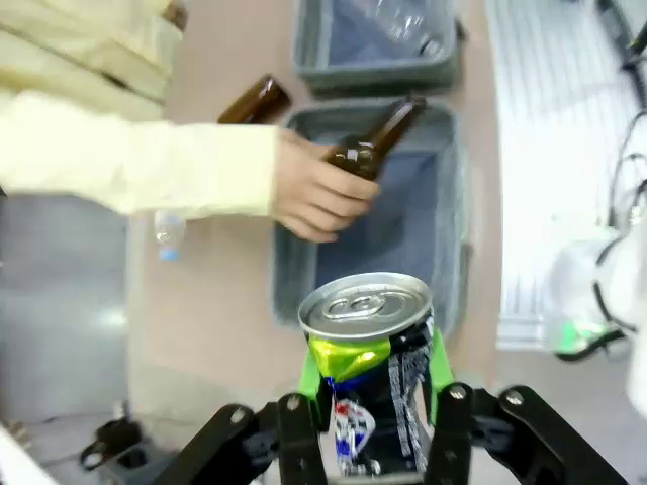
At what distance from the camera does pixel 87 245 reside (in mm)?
1894

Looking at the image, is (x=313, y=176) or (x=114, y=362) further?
(x=114, y=362)

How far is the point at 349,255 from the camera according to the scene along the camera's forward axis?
497 mm

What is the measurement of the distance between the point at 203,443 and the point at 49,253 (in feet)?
8.74

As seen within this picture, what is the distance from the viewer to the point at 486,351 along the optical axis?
44.5 cm

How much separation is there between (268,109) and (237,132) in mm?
241

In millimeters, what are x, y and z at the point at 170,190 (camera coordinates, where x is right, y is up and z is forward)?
(-158, 70, 332)

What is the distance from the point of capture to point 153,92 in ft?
2.11

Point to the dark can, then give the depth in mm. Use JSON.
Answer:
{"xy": [368, 348], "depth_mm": 119}

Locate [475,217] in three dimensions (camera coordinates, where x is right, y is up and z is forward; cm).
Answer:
(19.3, 5.8, 45.8)

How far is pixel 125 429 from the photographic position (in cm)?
170.5

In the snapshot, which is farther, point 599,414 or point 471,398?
point 599,414

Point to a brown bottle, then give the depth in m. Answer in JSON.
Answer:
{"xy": [374, 140], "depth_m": 0.323}

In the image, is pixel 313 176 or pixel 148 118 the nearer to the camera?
pixel 313 176

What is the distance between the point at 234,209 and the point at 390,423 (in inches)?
10.75

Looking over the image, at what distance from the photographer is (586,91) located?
52.3cm

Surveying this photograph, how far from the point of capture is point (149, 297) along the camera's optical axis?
61.3 centimetres

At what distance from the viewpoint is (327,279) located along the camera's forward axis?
503 millimetres

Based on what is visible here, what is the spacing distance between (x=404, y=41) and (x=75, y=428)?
2696 millimetres
